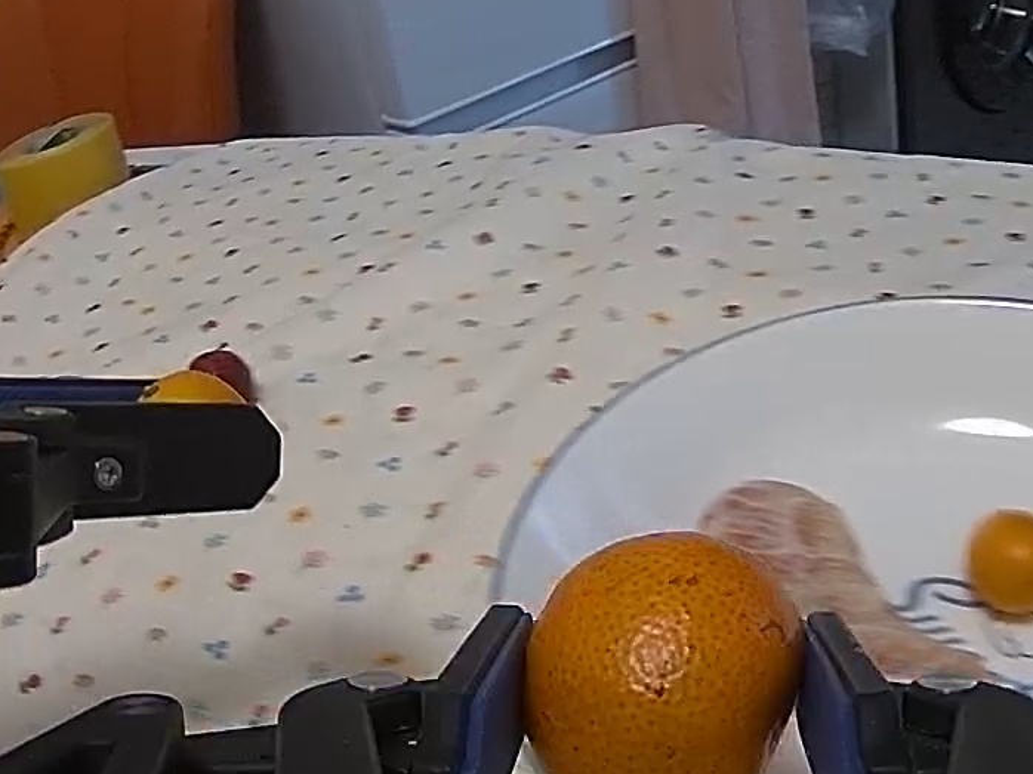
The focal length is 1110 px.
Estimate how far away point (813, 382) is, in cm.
30.4
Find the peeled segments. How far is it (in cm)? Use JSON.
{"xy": [796, 533], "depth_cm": 26.4}
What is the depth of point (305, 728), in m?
0.09
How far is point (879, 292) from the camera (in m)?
0.40
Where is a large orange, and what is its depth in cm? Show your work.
Location: (659, 684)
Opposite edges: (534, 625), (775, 738)
Size in pixels = √((775 − 534)² + (738 − 625)²) = 266 px
Physical size ≈ 3.2 cm
Distance from the camera = focal length × physical size ÷ size in pixels = 1110 × 3.2 ÷ 266 = 13.4 cm
